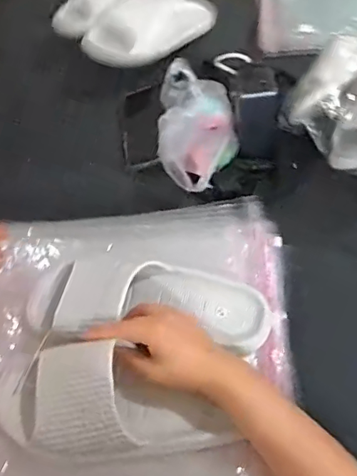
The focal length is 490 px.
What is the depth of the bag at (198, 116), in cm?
67.5
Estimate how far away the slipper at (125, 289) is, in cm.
55.7
